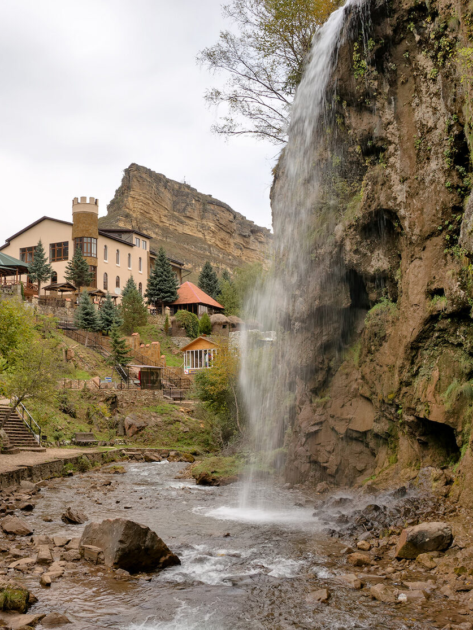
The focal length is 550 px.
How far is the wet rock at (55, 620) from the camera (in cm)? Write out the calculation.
Opposite edges: (40, 622), (70, 621)
Real size ≈ 41.0 cm
Size in the image = √((70 - 40)² + (622 - 621)²) = 30 px
Distance = focal length · real size / size in the image = 550 · 41.0 / 30 = 751.7 cm
